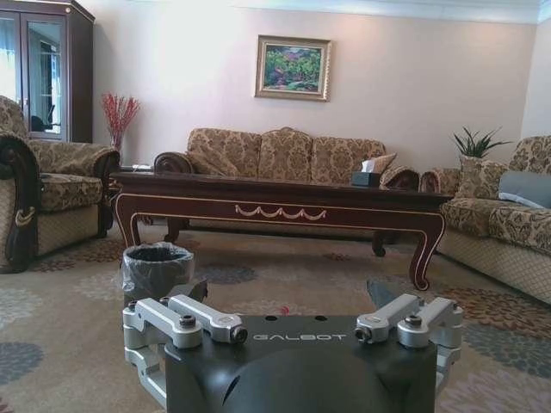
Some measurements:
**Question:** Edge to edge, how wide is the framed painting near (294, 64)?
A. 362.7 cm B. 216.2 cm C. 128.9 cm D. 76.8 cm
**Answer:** D.

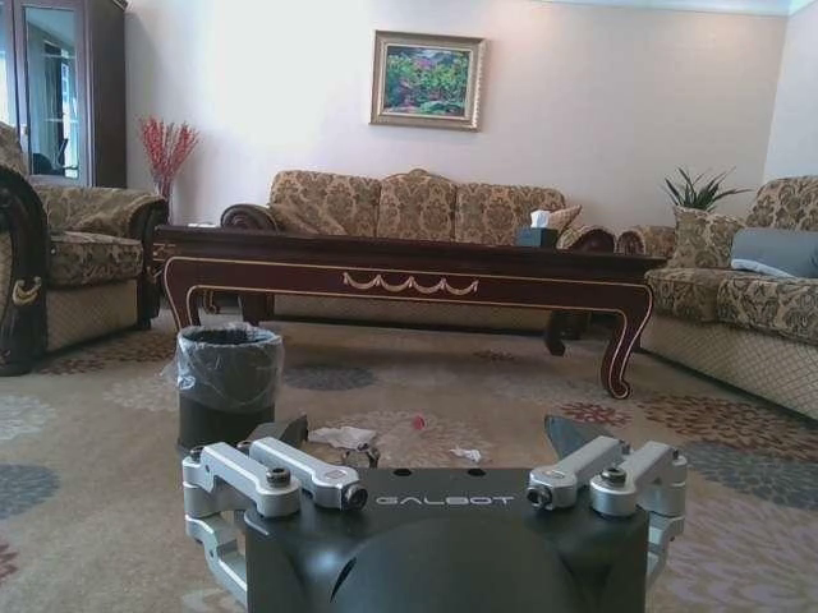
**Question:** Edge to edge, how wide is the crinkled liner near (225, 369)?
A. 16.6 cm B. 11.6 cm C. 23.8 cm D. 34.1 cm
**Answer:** C.

